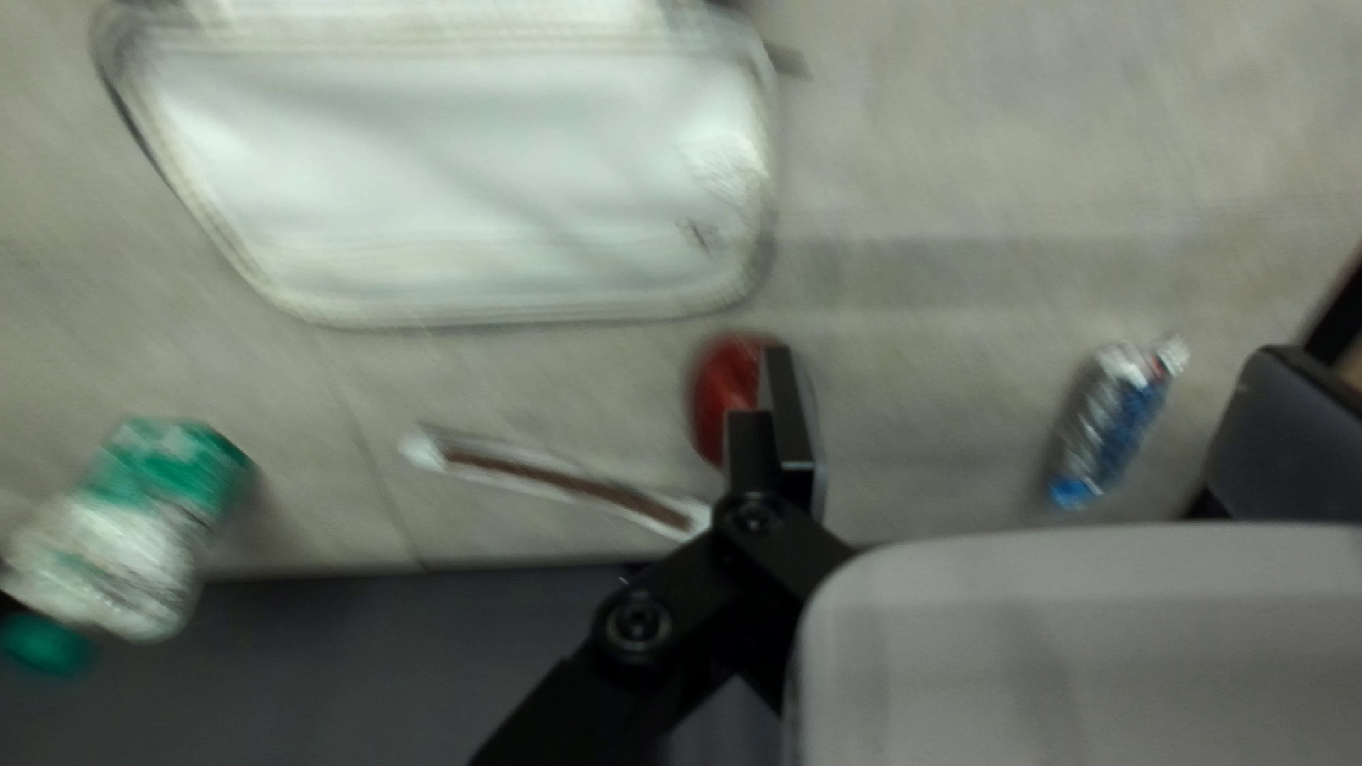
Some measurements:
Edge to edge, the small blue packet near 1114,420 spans 4.7 cm.
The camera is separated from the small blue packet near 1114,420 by 48.1 cm.
